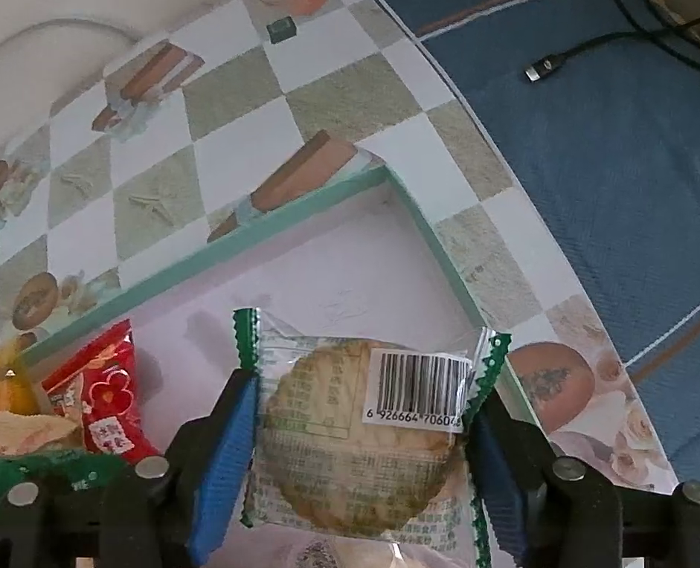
Q: Which of pixel (65, 90) and the biscuit at (357, 442) is at the front, depth-wise?
A: biscuit at (357, 442)
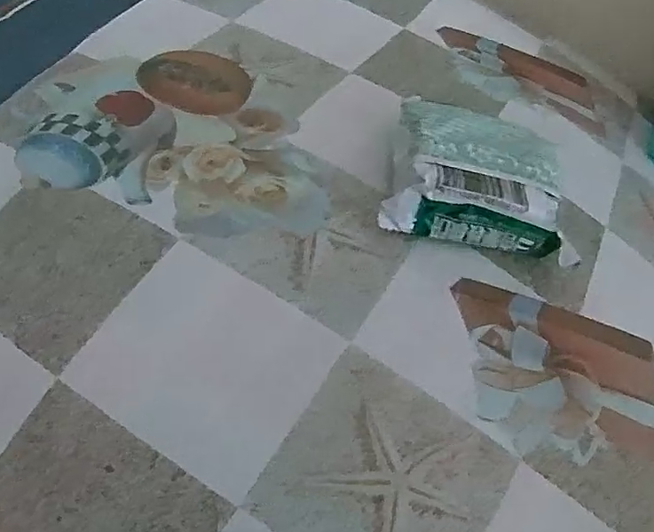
Q: Which of pixel (140, 26) and pixel (628, 313) is at the front, depth-wise?
A: pixel (628, 313)
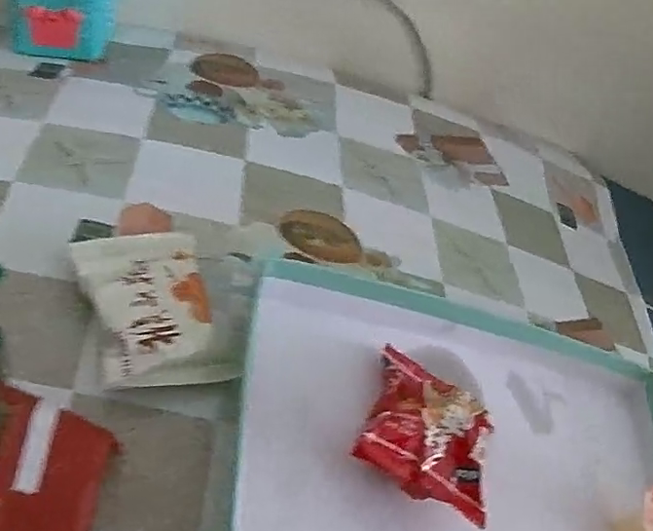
Q: Which of the red pack at (46, 488) and the teal box at (60, 6) is at the front, depth-wise?
A: red pack
